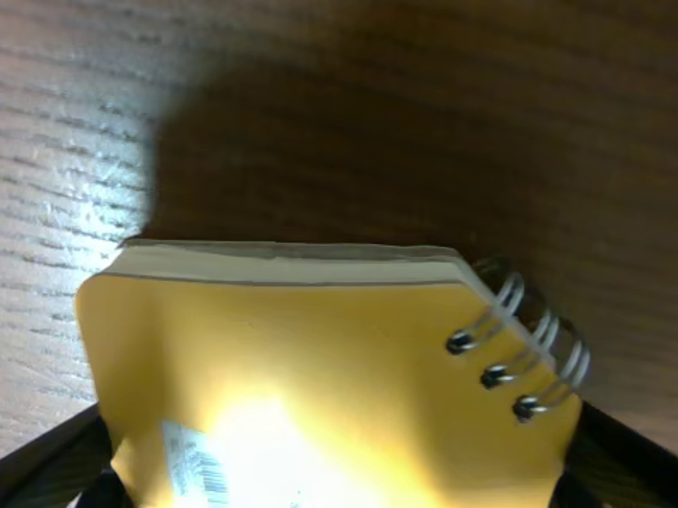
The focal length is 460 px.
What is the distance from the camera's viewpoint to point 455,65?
0.212 feet

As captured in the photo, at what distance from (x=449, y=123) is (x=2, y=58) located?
0.215 ft

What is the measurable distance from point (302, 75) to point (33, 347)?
0.075 metres

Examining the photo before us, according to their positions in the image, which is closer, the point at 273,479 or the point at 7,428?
the point at 273,479

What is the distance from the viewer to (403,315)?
2.63 inches

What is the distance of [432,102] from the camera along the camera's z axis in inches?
2.64

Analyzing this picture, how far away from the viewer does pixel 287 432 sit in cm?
7.3

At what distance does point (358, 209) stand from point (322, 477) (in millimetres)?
45

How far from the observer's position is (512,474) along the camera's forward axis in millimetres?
75

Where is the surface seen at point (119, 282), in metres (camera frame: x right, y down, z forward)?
(-0.032, 0.004, 0.067)

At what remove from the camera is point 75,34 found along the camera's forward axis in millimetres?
63

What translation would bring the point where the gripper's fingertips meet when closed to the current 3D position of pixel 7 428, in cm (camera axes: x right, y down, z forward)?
(-7.3, 0.4, 0.6)

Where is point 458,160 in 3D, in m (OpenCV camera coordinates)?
(0.019, -0.015, 0.071)

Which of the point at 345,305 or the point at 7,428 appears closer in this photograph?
the point at 345,305

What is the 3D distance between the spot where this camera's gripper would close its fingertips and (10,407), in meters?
0.070

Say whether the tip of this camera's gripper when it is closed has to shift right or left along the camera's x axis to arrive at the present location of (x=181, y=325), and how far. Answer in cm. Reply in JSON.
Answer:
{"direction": "left", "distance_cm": 2.3}

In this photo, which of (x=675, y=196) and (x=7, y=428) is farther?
(x=7, y=428)

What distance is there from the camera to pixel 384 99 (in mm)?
67

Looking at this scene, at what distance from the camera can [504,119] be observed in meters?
0.068

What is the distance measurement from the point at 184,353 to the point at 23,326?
0.135 ft

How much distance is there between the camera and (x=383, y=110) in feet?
0.222

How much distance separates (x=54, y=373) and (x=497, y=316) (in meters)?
0.087

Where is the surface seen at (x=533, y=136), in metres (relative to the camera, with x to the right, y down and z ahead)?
(0.029, -0.018, 0.069)
